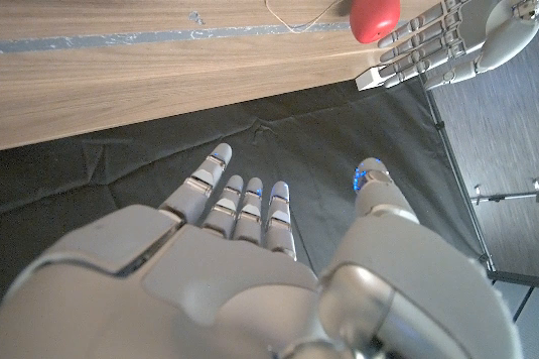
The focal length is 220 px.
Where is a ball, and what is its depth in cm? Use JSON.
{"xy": [374, 16], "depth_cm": 34.4}
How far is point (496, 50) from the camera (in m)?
0.322
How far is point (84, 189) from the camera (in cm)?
47.0
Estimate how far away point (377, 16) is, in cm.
34.3
